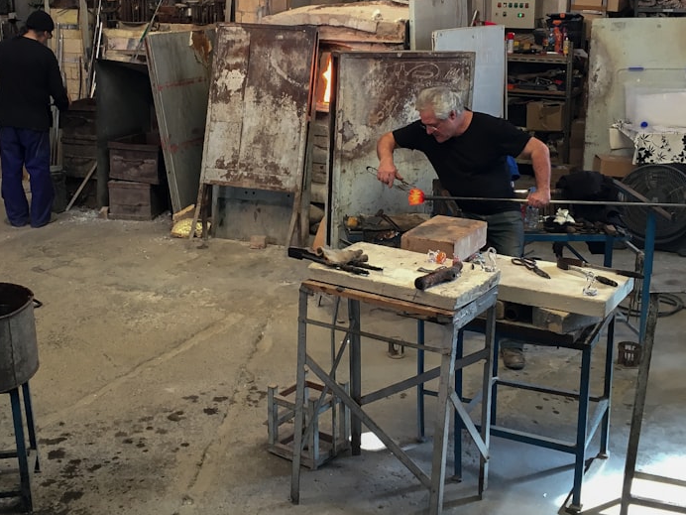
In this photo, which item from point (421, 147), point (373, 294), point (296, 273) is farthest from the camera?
point (296, 273)

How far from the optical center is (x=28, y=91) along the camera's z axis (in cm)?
762

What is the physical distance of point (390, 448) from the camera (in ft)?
12.3

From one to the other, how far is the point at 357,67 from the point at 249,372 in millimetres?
2392

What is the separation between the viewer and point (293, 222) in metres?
7.31

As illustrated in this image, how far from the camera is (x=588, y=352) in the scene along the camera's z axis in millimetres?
3904

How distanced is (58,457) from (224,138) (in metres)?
3.67

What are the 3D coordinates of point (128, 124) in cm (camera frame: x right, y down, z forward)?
(-194, -120, 861)

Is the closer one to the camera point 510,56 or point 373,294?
point 373,294

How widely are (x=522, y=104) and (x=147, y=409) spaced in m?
5.87

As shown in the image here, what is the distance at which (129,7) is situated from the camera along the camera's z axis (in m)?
10.2

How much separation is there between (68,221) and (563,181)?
14.1ft

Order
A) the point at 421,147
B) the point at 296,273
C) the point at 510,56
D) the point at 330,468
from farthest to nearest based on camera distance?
1. the point at 510,56
2. the point at 296,273
3. the point at 421,147
4. the point at 330,468

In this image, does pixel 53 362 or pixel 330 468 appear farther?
pixel 53 362

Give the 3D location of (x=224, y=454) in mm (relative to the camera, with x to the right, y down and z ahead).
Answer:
(-534, 888, 4352)

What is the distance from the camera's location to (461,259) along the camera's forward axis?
13.1 ft

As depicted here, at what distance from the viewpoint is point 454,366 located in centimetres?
368

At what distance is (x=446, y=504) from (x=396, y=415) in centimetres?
82

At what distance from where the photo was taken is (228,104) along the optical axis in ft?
24.3

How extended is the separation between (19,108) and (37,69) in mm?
344

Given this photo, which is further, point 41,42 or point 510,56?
point 510,56

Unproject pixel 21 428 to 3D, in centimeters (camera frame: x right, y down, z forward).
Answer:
(-129, 68, 381)

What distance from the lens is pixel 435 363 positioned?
551 cm
